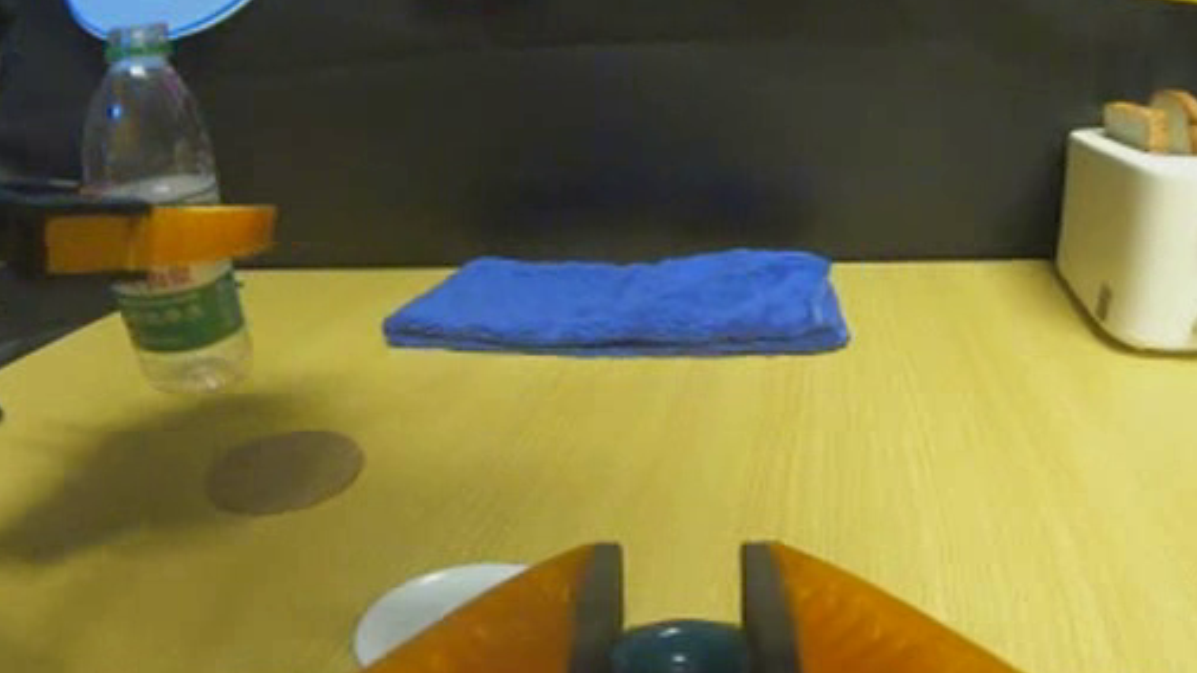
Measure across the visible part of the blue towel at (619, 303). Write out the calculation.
Real size ≈ 35.7 cm
Opposite edges: (408, 303), (837, 303)
Size in pixels = 837 − 408 = 429 px
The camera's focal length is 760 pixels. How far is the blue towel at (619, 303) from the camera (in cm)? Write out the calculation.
Distance = focal length × real size ÷ size in pixels = 760 × 35.7 ÷ 429 = 63.2 cm
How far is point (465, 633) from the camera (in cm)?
10.2
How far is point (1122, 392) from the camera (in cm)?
43.4
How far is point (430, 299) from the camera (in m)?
0.634
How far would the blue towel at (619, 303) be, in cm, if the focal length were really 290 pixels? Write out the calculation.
Distance = focal length × real size ÷ size in pixels = 290 × 35.7 ÷ 429 = 24.1 cm
